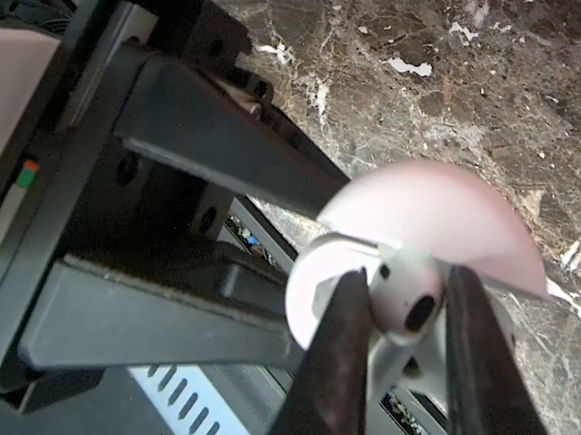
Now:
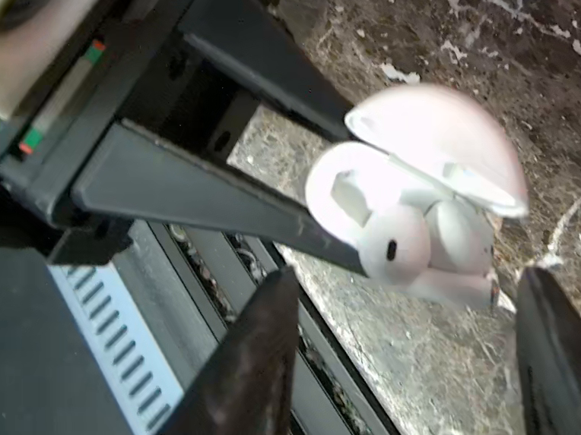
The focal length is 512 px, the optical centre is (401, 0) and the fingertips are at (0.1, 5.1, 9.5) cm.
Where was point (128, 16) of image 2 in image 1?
[61, 123]
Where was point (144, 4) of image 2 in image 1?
[79, 105]
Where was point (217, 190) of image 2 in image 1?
[185, 318]
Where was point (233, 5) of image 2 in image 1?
[178, 90]
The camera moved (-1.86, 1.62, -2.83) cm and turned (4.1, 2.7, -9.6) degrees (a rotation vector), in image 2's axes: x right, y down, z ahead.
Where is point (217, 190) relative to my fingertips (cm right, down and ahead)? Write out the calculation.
In image 1: (185, 318)
Lens distortion: small
Corrected for the turn = (185, 318) rotated by (-4.1, -2.7, 9.6) degrees = (88, 333)
Shift in y = 333 - 190 = 143 px
Pixels from centre = 333 - 0 = 333 px
Depth = (focal length * move down - pixels from centre * move ahead) / shift = (512 * 1.62 - 333 * (-2.83)) / 143 = (829.44 - (-942.39)) / 143 = 1771.83 / 143 = 12.4 cm
Right of the camera: about -4.5 cm
Down from the camera: about 4.3 cm
From the fingertips = (right, down, depth) - fingertips = (-4.5, 4.3, 12.4) - (0.1, 5.1, 9.5) = (-4.6, -0.8, 2.9) cm
Would closing now pinch that exact spot? no
